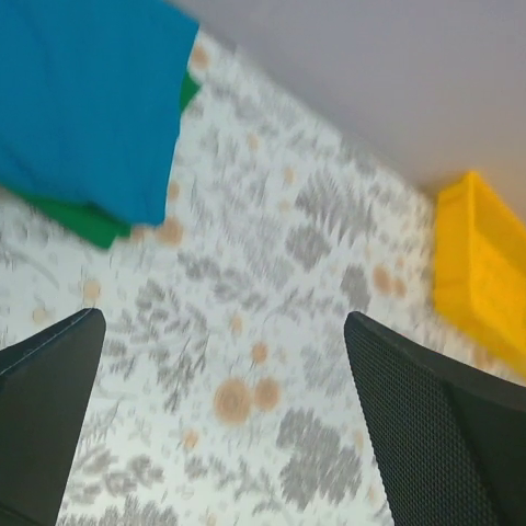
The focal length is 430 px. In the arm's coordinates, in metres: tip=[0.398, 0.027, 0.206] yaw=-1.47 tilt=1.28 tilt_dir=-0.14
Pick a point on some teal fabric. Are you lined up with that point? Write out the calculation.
Teal fabric: pixel (15, 92)
Going straight down, the gripper lands at: (51, 361)
Offset right in the picture ≈ -0.059 m
Offset up in the picture ≈ 0.165 m
Picture right, in the arm's axes = (cos(yaw), sin(yaw)) = (cos(-1.47), sin(-1.47)) = (0.101, -0.995)
Picture up, in the arm's axes = (-sin(yaw), cos(yaw)) = (0.995, 0.101)
Move = offset right · picture right + offset up · picture up = -0.059 · (0.101, -0.995) + 0.165 · (0.995, 0.101) = (0.158, 0.075) m
Goal = tip + move = (0.398, 0.027) + (0.158, 0.075) = (0.556, 0.102) m
Length of the move = √(0.158² + 0.075²) = 0.175 m
Lined up (within 0.02 m)? 0.175 ≥ 0.02, so no
